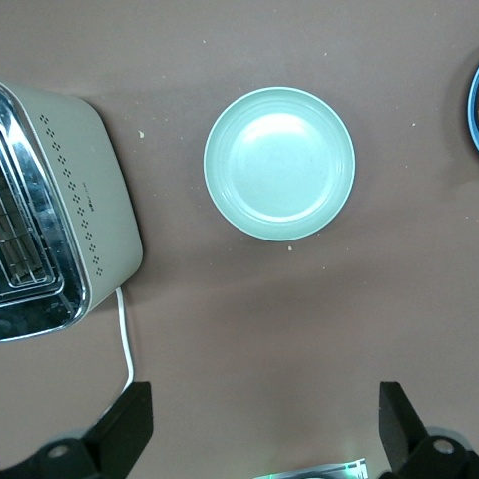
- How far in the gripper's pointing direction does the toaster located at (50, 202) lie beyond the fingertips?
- About 0.197 m along the axis.
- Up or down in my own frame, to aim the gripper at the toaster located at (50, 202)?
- It's up in the gripper's frame.
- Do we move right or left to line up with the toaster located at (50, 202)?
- Left, as far as I can tell.
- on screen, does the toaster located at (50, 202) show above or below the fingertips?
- The toaster located at (50, 202) appears above the fingertips in the picture.
